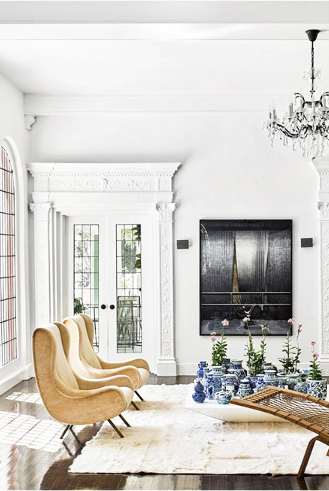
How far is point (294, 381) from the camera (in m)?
5.914
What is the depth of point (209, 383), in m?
5.867
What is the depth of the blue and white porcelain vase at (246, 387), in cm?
577.3
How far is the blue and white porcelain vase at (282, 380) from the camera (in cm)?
592.2
